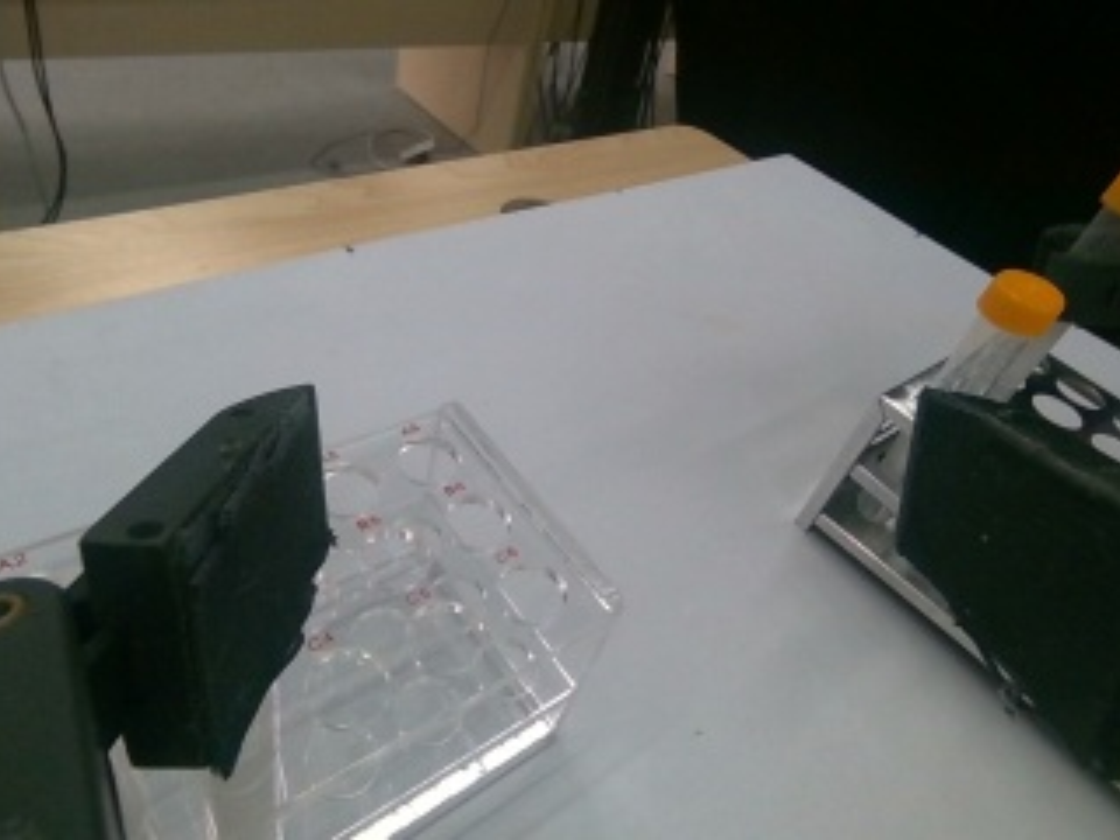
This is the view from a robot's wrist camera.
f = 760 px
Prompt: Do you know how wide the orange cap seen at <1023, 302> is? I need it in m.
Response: Looks like 0.020 metres.

